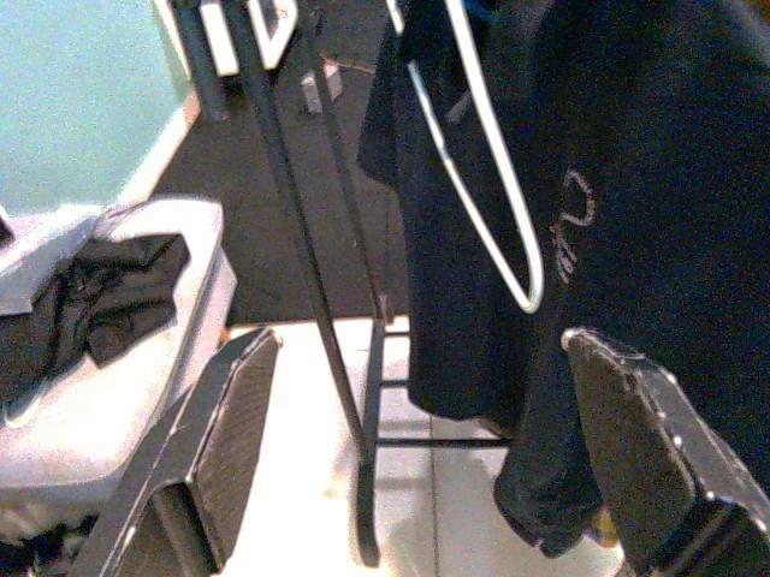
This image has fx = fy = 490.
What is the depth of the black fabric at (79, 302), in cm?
66.6
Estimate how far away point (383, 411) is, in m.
1.000
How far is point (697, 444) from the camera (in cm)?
7.1
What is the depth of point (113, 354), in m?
0.702
